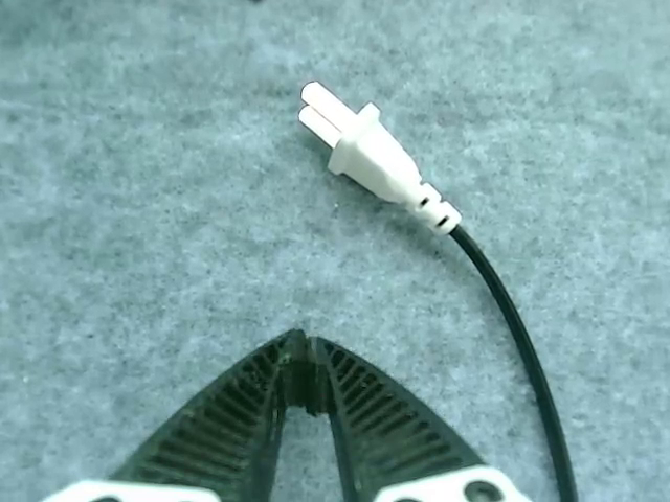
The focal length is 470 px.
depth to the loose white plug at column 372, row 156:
12.0 centimeters
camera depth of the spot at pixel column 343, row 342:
13.0 centimeters
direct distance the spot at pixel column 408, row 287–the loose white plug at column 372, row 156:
3.9 centimeters
